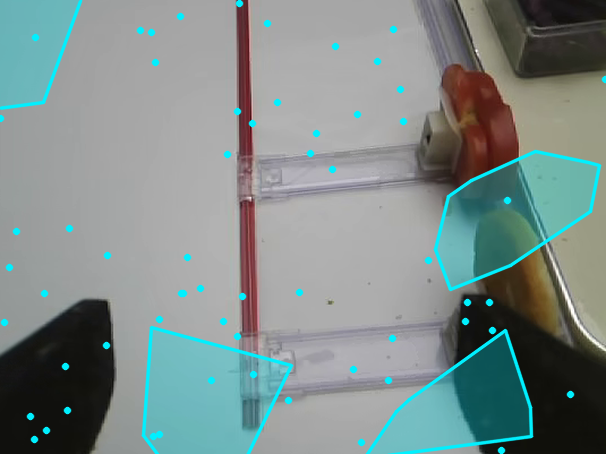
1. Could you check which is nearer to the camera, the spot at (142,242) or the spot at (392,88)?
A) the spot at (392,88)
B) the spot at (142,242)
B)
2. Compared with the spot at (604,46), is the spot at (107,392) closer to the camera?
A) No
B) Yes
B)
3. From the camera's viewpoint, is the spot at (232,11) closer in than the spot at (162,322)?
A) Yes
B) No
B)
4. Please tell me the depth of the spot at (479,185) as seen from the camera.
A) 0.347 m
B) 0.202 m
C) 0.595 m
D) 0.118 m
A)
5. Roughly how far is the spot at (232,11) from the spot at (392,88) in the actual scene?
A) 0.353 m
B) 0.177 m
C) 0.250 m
B)
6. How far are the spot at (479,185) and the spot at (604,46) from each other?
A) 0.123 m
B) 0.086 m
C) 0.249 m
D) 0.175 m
D)
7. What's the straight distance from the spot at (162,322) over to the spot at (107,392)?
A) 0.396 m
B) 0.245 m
B)
